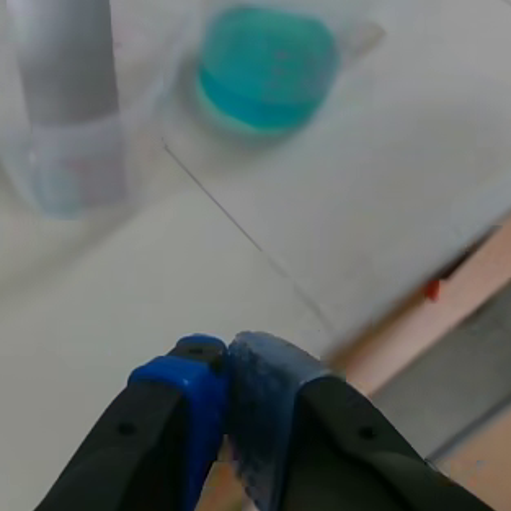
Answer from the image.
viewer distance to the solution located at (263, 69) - 32.6 centimetres.
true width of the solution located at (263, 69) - 7.1 centimetres.
